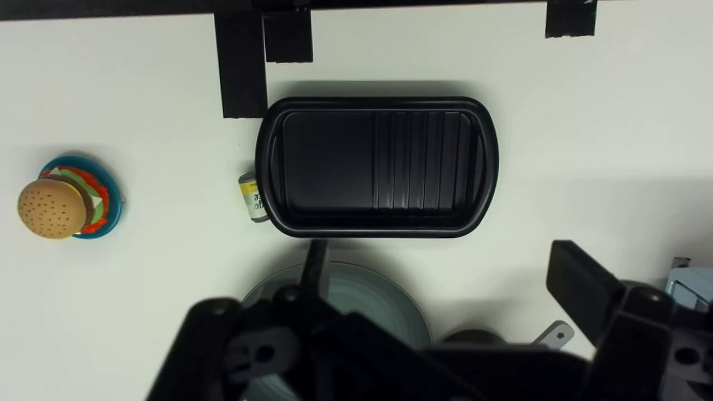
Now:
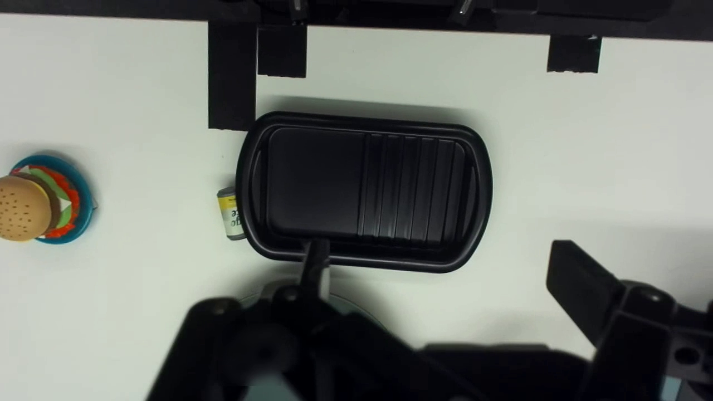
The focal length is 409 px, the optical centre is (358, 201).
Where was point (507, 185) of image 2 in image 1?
[512, 150]
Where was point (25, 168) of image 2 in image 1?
[55, 170]
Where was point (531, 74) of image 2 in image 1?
[529, 42]
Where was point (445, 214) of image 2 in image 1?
[454, 182]
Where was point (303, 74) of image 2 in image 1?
[310, 59]
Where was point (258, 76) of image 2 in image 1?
[267, 63]
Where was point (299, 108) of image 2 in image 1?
[309, 92]
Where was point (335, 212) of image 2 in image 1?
[350, 188]
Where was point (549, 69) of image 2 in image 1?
[547, 35]
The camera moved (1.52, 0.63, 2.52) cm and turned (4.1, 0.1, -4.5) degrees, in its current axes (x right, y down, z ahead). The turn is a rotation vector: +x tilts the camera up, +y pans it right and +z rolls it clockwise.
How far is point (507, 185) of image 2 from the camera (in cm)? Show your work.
Same point in image 1: (512, 150)
Lens distortion: small
Corrected for the turn = (512, 150) rotated by (-4.1, -0.1, 4.5) degrees = (513, 192)
Parallax in y = 192 - 185 = 7 px, too small to triangulate
Estimated depth ~ 43.4 cm
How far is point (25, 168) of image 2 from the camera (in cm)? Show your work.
Same point in image 1: (55, 170)
Lens distortion: small
Corrected for the turn = (55, 170) rotated by (-4.1, -0.1, 4.5) degrees = (58, 176)
Parallax in x = 58 - 25 = 33 px
Pixels from centre = 58 - 358 = -300 px
Depth = (focal length * move right - pixels from centre * move ahead) / parallax = (409 * 1.52 - (-300) * 2.52) / 33 = (621.68 - (-756)) / 33 = 1377.68 / 33 = 41.7 cm
